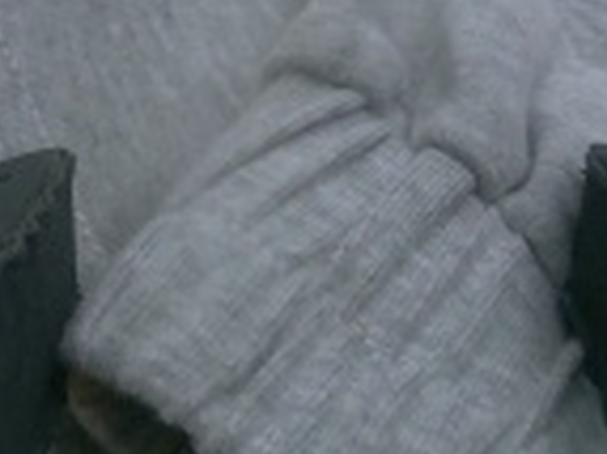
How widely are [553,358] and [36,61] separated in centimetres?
7.0

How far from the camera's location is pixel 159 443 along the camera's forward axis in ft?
0.288

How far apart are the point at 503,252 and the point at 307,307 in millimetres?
21

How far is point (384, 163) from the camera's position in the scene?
9.9cm

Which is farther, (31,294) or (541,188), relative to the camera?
(541,188)

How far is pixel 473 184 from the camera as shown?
3.90 inches

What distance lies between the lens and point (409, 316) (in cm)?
9.0

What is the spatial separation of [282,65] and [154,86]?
1.7 cm

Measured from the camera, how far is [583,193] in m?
0.096

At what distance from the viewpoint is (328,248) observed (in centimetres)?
9.3

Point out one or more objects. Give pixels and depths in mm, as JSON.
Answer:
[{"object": "ribbed cuff", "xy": [341, 282], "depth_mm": 91}]

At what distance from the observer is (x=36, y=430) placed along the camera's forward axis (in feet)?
0.261

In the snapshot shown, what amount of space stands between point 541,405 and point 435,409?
0.010m

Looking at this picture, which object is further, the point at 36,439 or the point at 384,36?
the point at 384,36

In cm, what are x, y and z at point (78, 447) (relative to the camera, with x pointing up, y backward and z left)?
(-2.1, -8.9, 2.2)

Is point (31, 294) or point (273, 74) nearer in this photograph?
point (31, 294)

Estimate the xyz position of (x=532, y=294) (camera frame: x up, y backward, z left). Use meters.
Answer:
(-0.007, -0.095, -0.023)

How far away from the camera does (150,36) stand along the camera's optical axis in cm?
11.8
